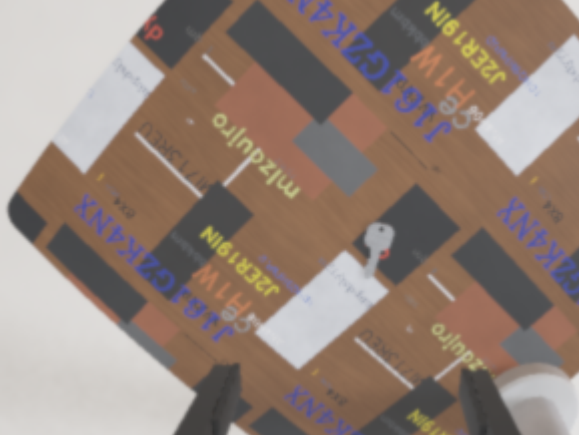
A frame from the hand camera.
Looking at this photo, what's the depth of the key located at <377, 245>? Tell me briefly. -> The camera is 16.6 inches from the key located at <377, 245>.
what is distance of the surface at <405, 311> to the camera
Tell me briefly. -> Depth: 17.3 inches.
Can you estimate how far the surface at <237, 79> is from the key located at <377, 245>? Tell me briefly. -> About 6.2 inches apart.
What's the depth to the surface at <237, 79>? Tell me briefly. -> Roughly 15.7 inches.
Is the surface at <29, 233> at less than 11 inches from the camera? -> No
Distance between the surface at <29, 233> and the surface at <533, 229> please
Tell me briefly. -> approx 15.9 inches
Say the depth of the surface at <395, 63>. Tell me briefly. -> It's about 15.1 inches away.
